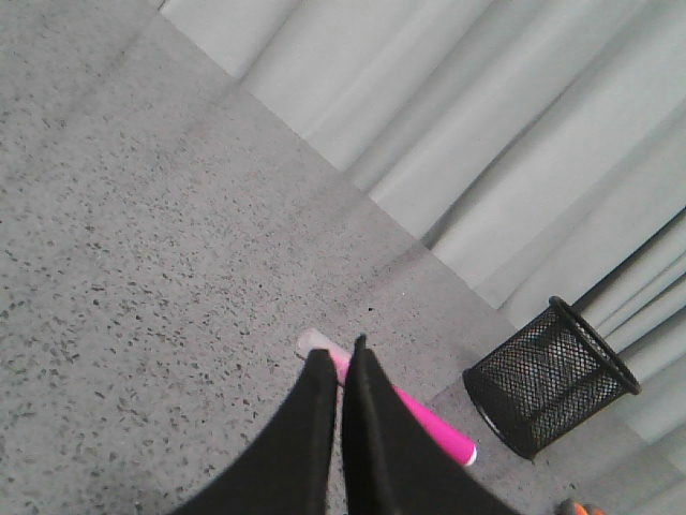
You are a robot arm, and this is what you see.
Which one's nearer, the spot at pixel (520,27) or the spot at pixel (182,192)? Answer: spot at pixel (182,192)
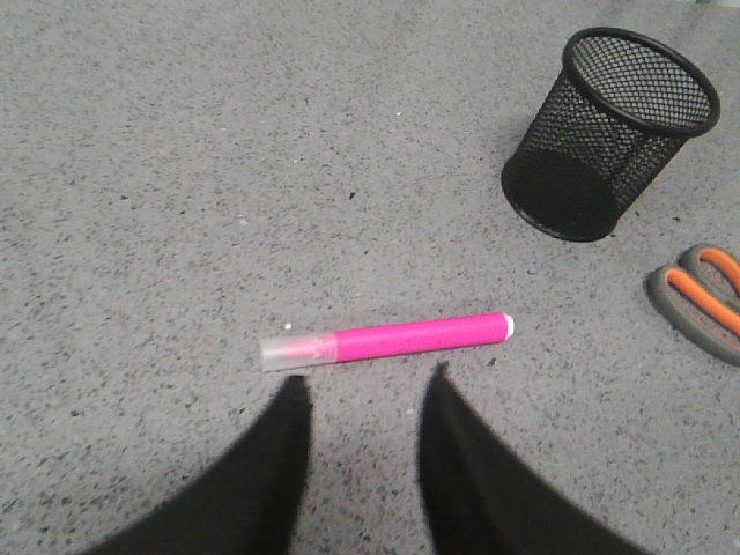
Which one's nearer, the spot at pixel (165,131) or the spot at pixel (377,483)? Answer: spot at pixel (377,483)
